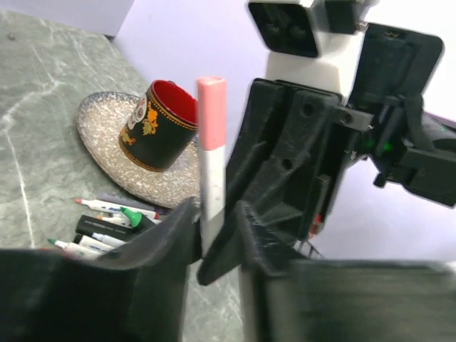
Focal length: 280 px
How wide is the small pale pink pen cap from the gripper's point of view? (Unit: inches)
0.5 inches
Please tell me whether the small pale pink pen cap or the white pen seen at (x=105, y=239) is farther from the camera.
the white pen
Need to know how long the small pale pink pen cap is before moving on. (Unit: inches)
1.2 inches
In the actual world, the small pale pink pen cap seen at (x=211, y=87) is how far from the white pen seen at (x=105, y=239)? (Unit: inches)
10.5 inches
